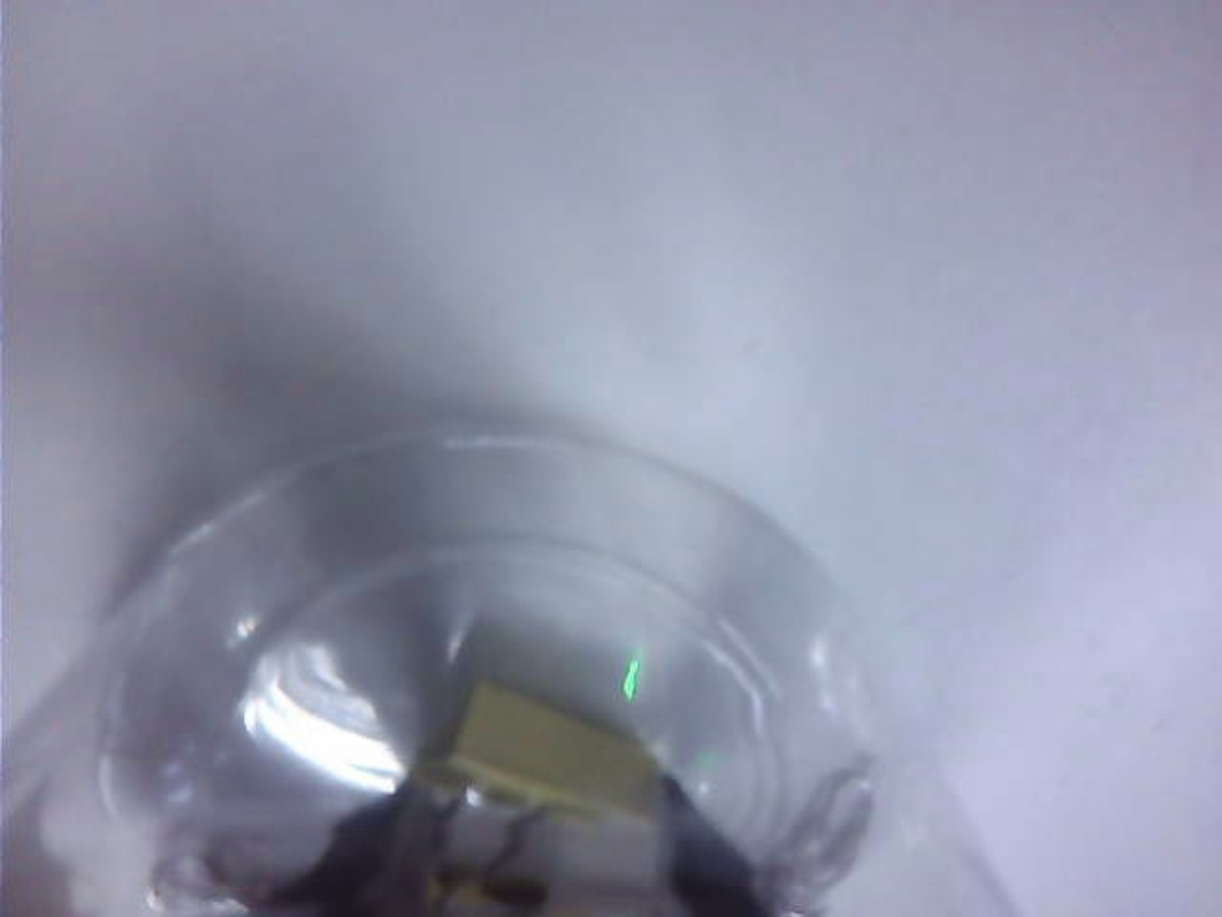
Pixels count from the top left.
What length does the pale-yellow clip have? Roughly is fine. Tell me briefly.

Maybe 26 millimeters.

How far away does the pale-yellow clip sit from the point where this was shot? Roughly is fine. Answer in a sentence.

It's about 100 millimeters away.

